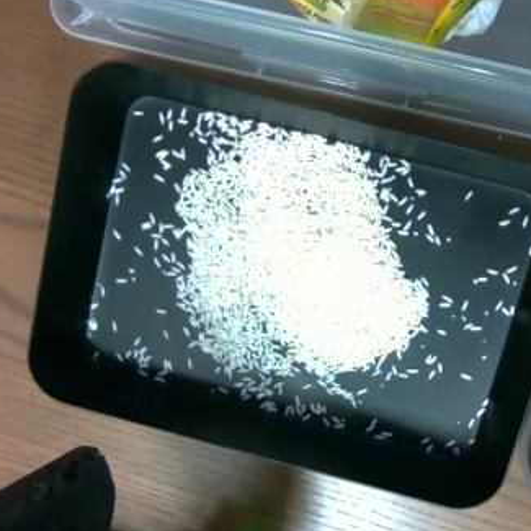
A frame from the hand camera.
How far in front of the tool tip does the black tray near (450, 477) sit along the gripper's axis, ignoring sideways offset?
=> About 16.0 centimetres.
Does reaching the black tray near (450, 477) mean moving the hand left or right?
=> Right.
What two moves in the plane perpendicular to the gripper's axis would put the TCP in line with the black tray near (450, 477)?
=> Right: 6.3 centimetres; down: 16.8 centimetres.
